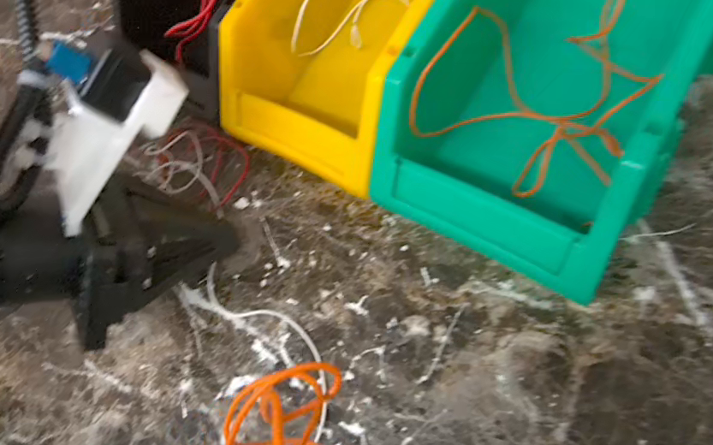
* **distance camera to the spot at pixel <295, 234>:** 36.3 centimetres
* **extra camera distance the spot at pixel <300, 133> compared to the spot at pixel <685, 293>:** 5.6 centimetres
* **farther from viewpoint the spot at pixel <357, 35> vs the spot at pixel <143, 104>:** the spot at pixel <357, 35>
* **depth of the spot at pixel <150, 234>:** 31.0 centimetres
